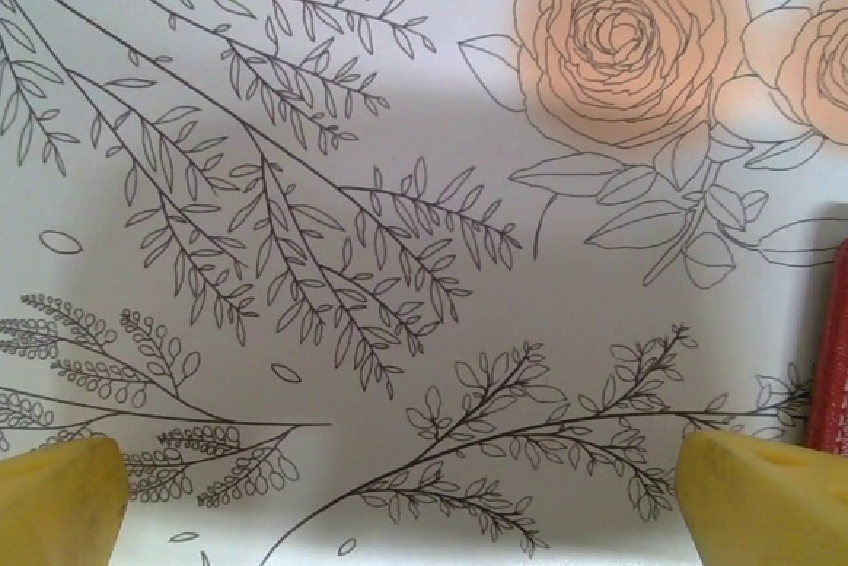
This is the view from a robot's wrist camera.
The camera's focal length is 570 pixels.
Q: How much should the hand move in the plane normal to the approach direction to point right at the red stitched card holder located at (831, 426)? I need it in cm.
A: Right by 7.3 cm; up by 0.3 cm.
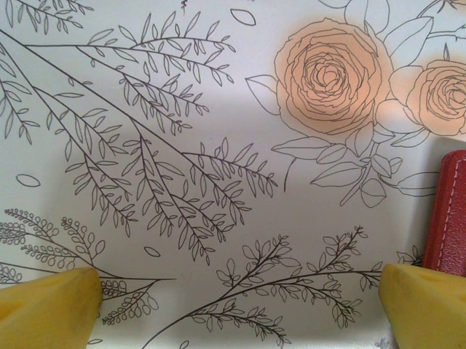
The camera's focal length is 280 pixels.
Q: How much should the hand move in the plane normal to the approach direction to point right at the small red folding wallet located at (445, 246)? I need it in cm.
A: Right by 6.6 cm; up by 1.1 cm.
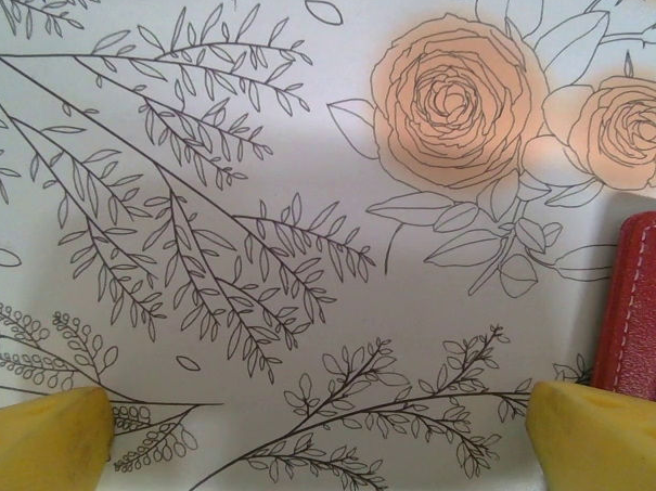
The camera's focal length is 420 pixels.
Q: How much should the hand move in the plane normal to the approach direction to point right at the small red folding wallet located at (626, 359)? I need it in cm.
A: Right by 6.6 cm; up by 1.1 cm.
